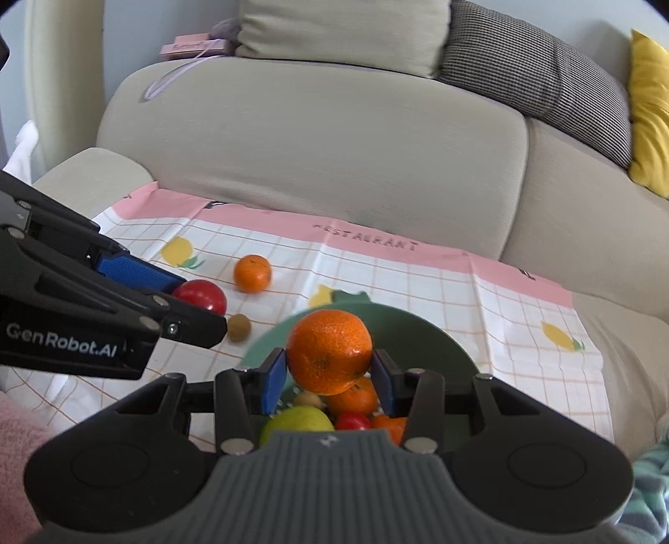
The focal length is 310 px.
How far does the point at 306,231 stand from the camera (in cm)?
48.2

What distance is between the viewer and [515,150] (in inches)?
18.25

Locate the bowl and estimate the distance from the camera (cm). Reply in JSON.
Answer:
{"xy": [418, 330], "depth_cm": 25.6}

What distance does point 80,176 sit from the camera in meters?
0.48

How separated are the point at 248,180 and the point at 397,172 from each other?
0.27 m

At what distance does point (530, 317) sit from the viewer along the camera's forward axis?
1.309 feet

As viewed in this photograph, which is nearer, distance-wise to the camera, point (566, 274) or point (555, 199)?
point (555, 199)

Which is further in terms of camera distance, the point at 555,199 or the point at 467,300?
the point at 555,199

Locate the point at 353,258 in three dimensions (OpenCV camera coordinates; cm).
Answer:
(3.3, -3.3, 44.7)

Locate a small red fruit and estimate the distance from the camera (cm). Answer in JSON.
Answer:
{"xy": [353, 421], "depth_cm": 22.8}

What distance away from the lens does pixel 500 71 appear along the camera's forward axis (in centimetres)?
42.6

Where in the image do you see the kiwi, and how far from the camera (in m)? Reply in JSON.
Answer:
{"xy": [238, 327], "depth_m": 0.308}

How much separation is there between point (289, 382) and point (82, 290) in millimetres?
230

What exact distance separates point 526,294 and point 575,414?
0.712ft

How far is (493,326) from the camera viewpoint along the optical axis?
0.37m

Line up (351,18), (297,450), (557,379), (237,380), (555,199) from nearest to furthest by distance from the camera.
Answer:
(297,450), (237,380), (557,379), (351,18), (555,199)

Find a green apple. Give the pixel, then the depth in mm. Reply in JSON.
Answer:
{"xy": [299, 421], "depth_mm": 210}

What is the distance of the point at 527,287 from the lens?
1.471 ft

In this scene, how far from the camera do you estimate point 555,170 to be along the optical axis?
45.5 cm

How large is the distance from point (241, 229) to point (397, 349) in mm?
313

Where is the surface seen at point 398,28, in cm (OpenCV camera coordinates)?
(12.7, -47.0, 43.2)
